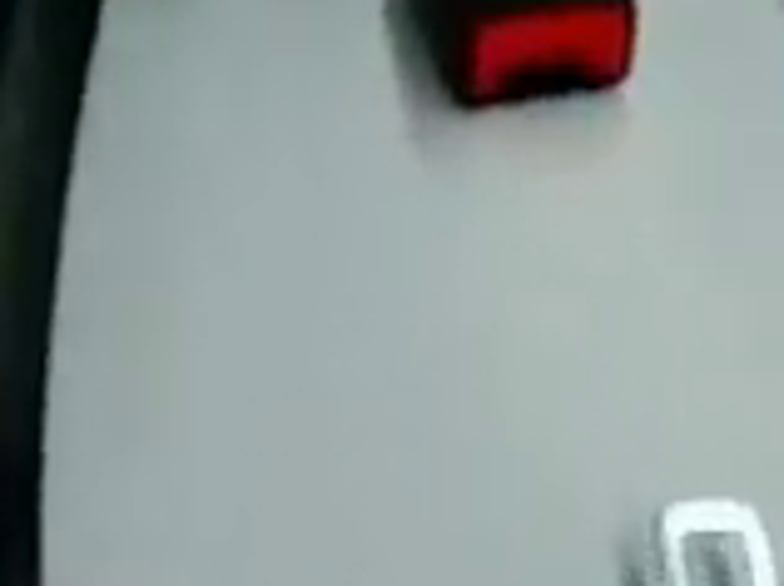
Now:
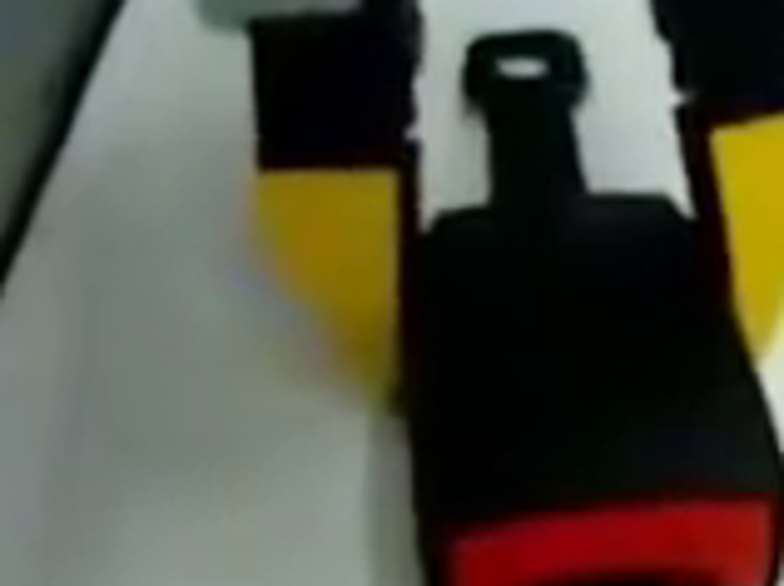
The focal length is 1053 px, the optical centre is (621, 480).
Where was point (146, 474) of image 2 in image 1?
[234, 68]
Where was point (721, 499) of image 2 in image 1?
[584, 28]
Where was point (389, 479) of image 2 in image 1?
[387, 64]
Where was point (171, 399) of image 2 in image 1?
[244, 35]
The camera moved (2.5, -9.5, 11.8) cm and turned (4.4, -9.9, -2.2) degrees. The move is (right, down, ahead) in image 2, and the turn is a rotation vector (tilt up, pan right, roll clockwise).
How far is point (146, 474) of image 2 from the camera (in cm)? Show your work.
Match in image 1: (234, 68)
Lens distortion: too large to triangulate
Depth by eye ≈ 16.6 cm
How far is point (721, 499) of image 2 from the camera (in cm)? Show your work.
Match in image 1: (584, 28)
Lens distortion: too large to triangulate
Depth by eye ≈ 13.3 cm
